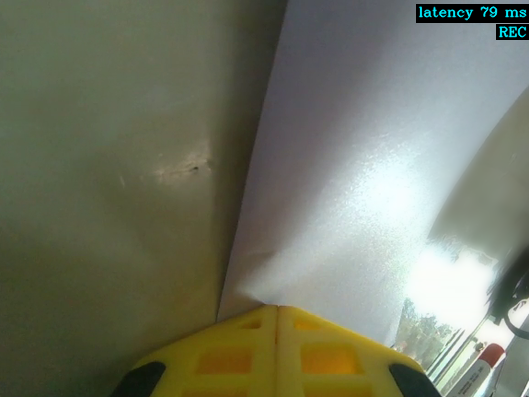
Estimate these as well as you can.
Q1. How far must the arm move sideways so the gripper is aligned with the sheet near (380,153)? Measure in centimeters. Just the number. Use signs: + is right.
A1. 2.8

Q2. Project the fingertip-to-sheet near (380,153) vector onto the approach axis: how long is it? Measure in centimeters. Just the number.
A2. 2.4

